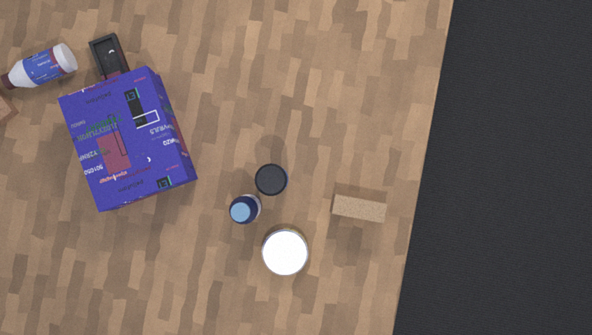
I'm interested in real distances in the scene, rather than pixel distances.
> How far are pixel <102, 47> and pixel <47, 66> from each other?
0.103 m
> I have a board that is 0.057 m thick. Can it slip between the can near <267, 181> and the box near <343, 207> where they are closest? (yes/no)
Yes
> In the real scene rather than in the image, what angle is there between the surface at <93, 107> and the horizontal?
0 degrees
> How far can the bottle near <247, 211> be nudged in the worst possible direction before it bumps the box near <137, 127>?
0.086 m
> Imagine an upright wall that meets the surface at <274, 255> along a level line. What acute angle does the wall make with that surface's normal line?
0 degrees
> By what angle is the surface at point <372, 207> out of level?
0 degrees
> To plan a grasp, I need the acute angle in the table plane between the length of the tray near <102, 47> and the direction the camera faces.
17 degrees
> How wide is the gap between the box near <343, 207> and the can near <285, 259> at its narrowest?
0.068 m
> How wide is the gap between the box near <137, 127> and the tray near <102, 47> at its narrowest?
0.005 m
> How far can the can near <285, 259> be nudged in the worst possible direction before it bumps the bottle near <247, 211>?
0.040 m
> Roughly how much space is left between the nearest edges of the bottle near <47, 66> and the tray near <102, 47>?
0.037 m
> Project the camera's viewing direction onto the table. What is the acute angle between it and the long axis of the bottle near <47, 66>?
71 degrees
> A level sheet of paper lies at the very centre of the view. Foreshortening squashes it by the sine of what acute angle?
89 degrees
